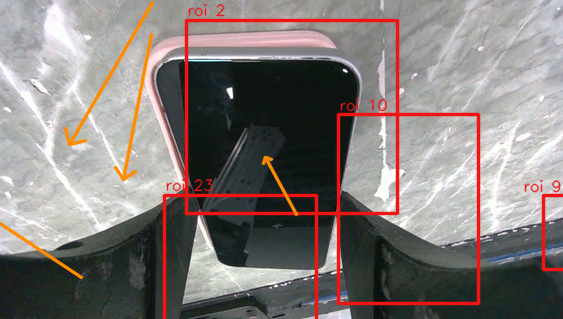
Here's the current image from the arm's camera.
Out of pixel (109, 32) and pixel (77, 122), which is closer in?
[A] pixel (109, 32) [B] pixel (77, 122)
[A]

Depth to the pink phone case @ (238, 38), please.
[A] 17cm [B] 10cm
[B]

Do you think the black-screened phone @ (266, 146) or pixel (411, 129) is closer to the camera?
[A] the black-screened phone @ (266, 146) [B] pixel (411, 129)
[A]

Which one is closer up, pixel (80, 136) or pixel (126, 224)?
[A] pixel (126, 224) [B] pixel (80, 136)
[A]

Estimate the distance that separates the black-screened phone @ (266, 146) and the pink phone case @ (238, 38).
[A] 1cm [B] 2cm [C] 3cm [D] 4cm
[D]

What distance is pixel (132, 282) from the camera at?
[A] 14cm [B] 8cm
[B]

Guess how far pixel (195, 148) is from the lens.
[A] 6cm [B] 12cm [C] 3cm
[B]

